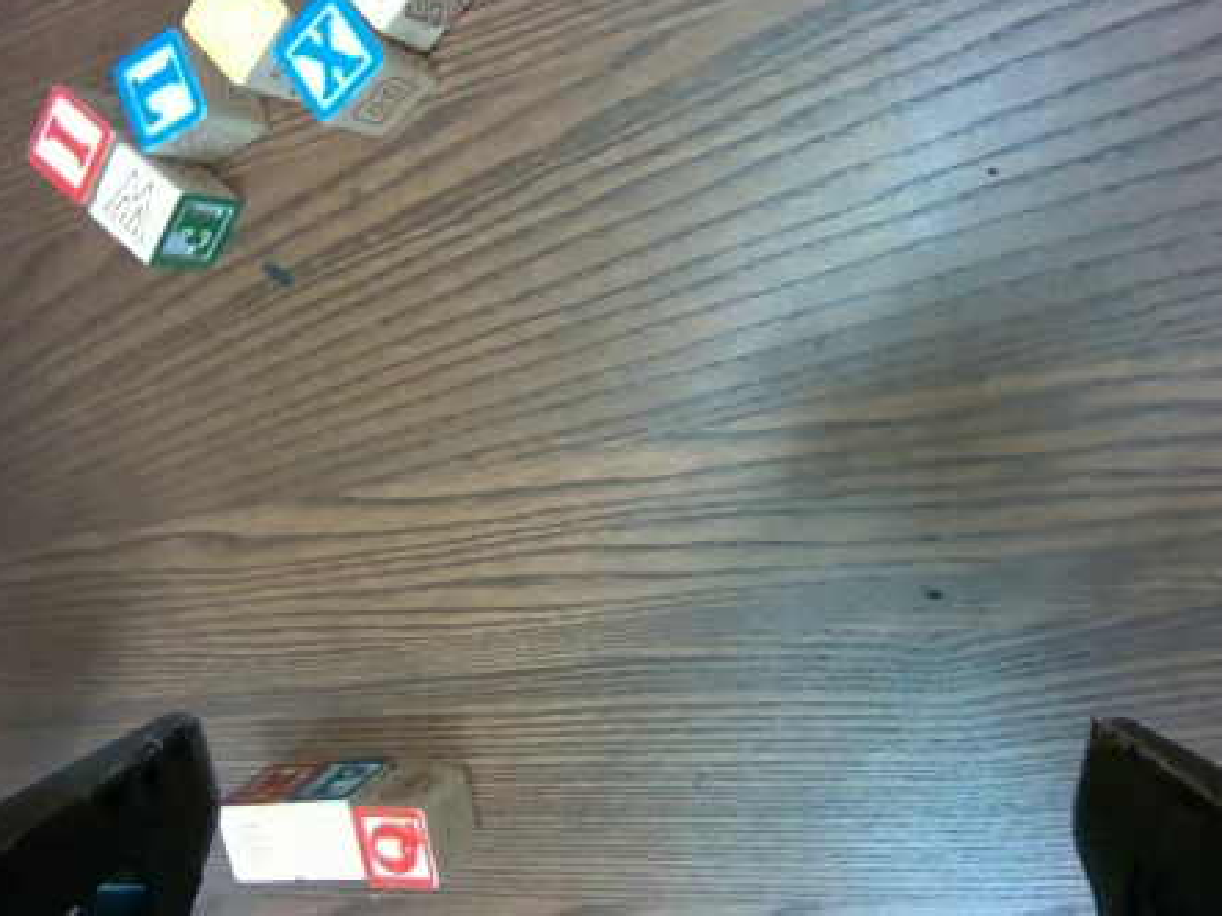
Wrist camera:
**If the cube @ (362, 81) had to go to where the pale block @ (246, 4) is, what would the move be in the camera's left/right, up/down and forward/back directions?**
left 38 mm, up 27 mm, forward 7 mm

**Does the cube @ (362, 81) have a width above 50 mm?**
no

